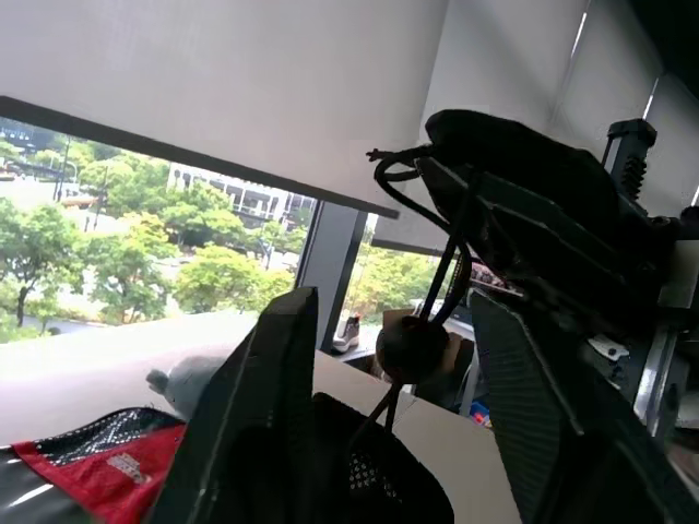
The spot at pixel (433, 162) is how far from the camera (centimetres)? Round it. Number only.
11

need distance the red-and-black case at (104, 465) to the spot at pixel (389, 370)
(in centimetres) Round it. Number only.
28

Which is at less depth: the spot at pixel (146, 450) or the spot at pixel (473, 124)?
spot at pixel (473, 124)

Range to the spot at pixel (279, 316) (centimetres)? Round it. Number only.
8

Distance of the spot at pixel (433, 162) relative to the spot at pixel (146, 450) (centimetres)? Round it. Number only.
33

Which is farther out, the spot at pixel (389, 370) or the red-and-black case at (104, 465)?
red-and-black case at (104, 465)

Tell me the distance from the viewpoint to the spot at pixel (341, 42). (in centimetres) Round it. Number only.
75

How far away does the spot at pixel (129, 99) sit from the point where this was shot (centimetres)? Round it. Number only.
52

